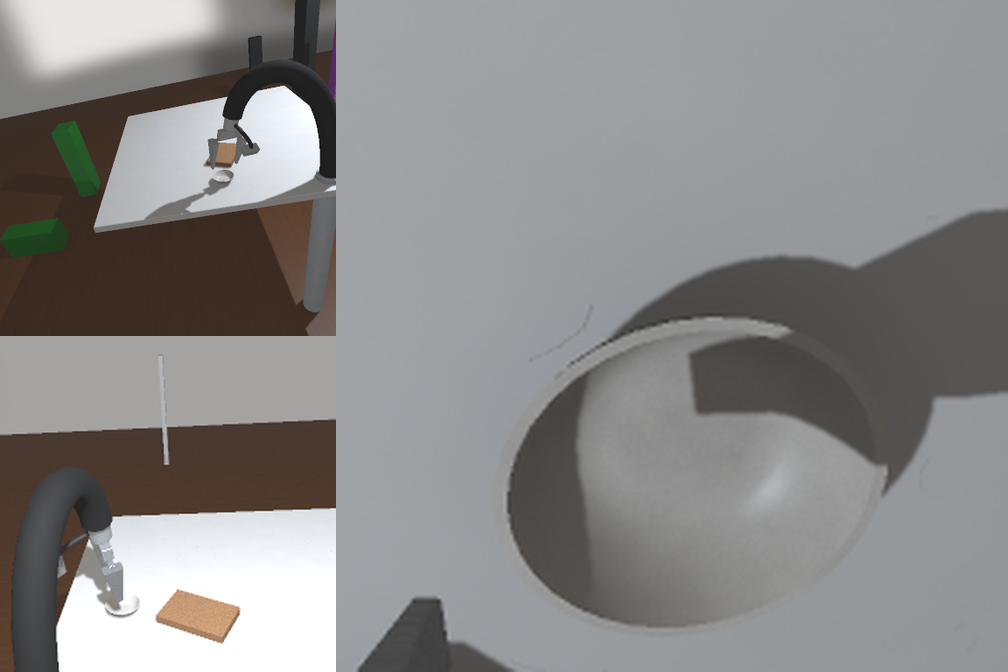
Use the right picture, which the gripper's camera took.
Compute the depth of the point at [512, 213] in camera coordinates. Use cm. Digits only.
19.5
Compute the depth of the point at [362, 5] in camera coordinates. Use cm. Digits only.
17.0
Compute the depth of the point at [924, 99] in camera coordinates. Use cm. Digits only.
19.7
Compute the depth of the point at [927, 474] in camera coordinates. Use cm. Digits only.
24.9
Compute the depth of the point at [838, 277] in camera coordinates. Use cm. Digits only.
21.5
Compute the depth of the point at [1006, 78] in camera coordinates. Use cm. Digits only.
19.7
